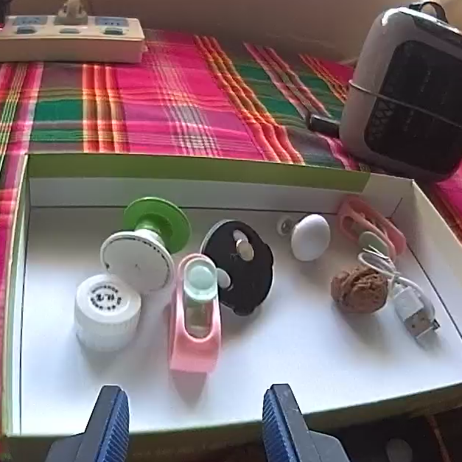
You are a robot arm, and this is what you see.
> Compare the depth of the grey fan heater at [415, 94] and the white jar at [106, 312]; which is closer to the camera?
the white jar
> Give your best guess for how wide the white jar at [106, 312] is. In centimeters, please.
approx. 2.6 cm
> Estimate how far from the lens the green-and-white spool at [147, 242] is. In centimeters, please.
approx. 18.2 cm
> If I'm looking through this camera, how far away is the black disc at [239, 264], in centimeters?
approx. 20.6 cm
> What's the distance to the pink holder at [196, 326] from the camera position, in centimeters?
approx. 17.9 cm
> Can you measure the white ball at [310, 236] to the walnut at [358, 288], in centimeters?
approx. 3.8 cm
